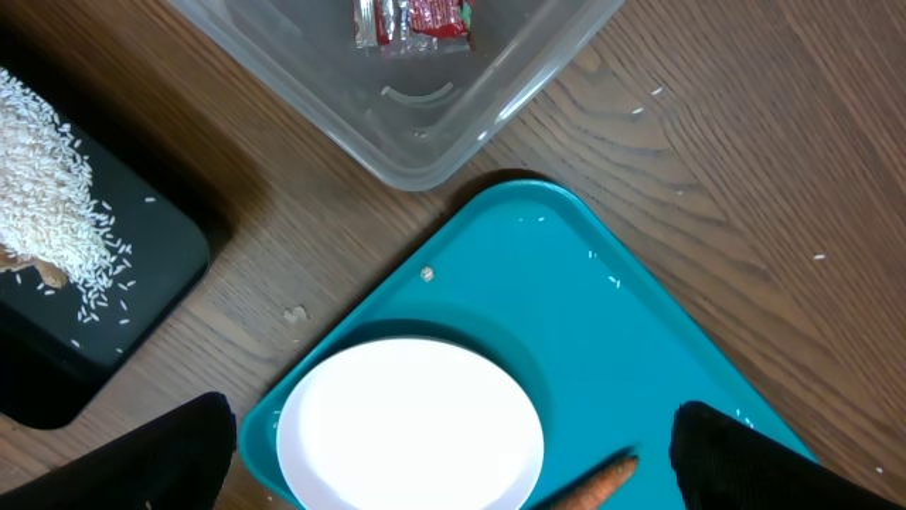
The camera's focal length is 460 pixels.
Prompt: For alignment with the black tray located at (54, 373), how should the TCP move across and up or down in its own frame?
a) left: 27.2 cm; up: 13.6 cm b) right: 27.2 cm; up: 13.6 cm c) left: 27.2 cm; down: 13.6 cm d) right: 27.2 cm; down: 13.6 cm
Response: c

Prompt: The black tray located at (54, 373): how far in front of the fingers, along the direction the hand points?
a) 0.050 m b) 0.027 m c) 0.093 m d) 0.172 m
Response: d

